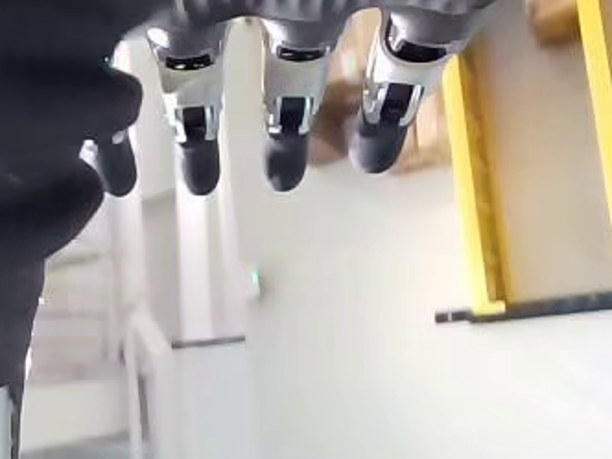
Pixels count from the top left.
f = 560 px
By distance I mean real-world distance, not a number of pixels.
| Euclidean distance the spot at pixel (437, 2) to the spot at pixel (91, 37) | 5.9 cm. |
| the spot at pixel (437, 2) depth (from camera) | 9.8 cm. |
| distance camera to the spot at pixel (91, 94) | 6.0 cm. |
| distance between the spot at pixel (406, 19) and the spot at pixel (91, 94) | 7.3 cm. |
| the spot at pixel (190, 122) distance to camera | 21.4 cm. |
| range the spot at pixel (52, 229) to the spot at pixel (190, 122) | 15.5 cm. |
